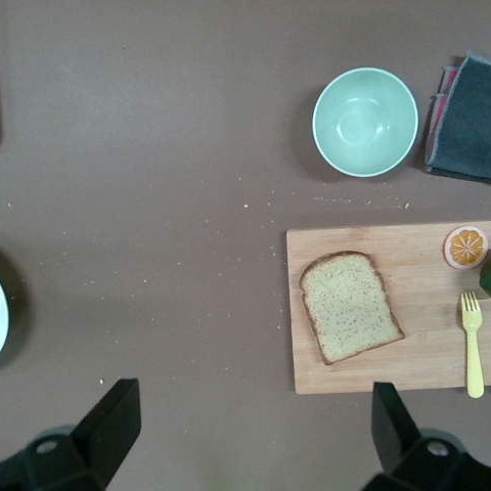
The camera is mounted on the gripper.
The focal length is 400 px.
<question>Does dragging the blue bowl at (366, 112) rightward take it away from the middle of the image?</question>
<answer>yes</answer>
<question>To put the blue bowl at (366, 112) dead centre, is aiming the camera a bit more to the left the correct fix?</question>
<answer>no</answer>
